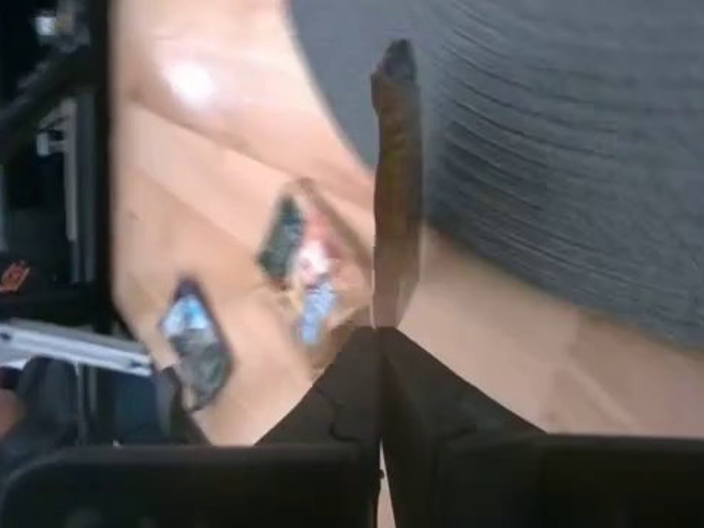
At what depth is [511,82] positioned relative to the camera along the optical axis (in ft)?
0.426

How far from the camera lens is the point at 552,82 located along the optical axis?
12.2 centimetres

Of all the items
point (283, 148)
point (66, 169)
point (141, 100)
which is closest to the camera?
point (283, 148)

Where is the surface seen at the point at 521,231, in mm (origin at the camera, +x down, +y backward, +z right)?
(-9, -131, 46)

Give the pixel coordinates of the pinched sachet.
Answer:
(395, 191)

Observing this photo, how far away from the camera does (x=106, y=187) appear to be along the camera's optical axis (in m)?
0.423

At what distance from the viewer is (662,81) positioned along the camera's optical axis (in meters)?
0.104

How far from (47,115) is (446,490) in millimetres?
434

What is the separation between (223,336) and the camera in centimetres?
28.2

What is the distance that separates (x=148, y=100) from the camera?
33.7 cm

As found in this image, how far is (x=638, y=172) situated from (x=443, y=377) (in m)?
0.070

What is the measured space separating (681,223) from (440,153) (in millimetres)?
67

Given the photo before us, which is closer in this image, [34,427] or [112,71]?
[112,71]

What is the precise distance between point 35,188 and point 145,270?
16.01 inches

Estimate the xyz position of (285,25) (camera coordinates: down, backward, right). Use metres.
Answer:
(-0.103, -0.204, -0.029)

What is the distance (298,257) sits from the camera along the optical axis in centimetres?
20.5

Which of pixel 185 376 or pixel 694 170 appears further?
pixel 185 376

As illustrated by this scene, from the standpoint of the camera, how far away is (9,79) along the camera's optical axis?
592mm
